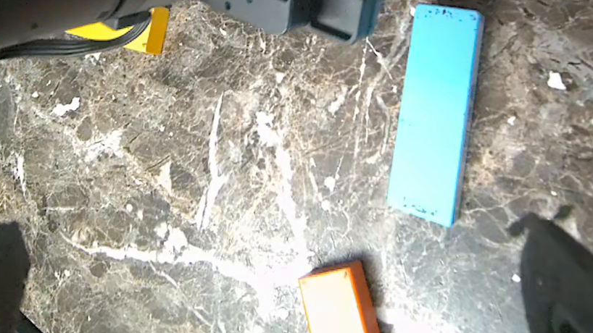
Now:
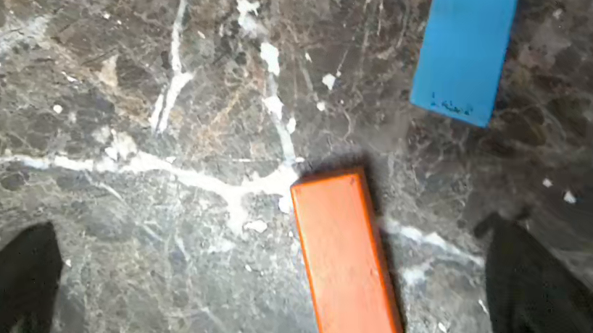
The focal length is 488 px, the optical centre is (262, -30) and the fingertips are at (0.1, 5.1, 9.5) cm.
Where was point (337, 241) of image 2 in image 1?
[338, 328]
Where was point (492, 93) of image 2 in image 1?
[453, 196]
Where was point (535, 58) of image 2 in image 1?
[496, 162]
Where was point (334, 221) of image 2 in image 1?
[335, 310]
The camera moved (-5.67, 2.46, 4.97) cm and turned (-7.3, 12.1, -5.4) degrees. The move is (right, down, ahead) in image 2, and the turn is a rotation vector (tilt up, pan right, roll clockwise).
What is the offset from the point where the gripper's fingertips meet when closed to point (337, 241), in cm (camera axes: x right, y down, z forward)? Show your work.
In image 1: (338, 328)
Lens distortion: small
Without the rotation = (338, 328) rotated by (7.3, -12.1, 5.4) degrees = (204, 240)
Shift in x = 204 − 337 = -133 px
Pixels from centre = 204 − 262 = -58 px
Depth = (focal length × move right − pixels from centre × move ahead) ÷ shift = (488 × (-5.67) − (-58) × 4.97) ÷ (-133) = (-2766.96 − (-288.26)) ÷ (-133) = -2478.7 ÷ (-133) = 18.6 cm
Right of the camera ≈ 2.8 cm
Down from the camera ≈ 9.6 cm
From the fingertips = (right, down, depth) − fingertips = (2.8, 9.6, 18.6) − (0.1, 5.1, 9.5) = (2.7, 4.5, 9.1) cm
Would the fingertips close on that exact spot? no
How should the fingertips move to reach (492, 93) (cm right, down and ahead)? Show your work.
In image 1: (453, 196)
Lens distortion: small
Without the rotation = (453, 196) rotated by (7.3, -12.1, 5.4) degrees = (319, 125)
Shift in x = 319 − 492 = -173 px
Pixels from centre = 319 − 262 = 57 px
Depth = (focal length × move right − pixels from centre × move ahead) ÷ shift = (488 × (-5.67) − 57 × 4.97) ÷ (-173) = (-2766.96 − 283.29) ÷ (-173) = -3050.25 ÷ (-173) = 17.6 cm
Right of the camera ≈ 8.3 cm
Down from the camera ≈ 4.1 cm
From the fingertips = (right, down, depth) − fingertips = (8.3, 4.1, 17.6) − (0.1, 5.1, 9.5) = (8.2, -1.0, 8.1) cm
Would the fingertips close on that exact spot? no
